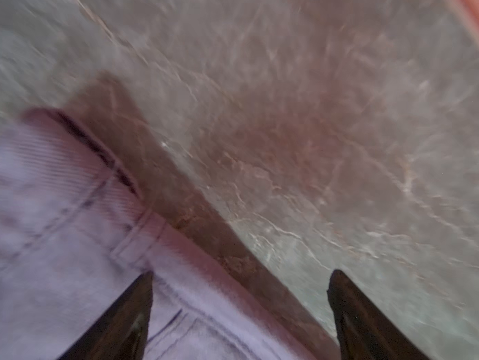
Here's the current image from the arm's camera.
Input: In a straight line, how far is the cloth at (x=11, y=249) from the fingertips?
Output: ~0.093 m
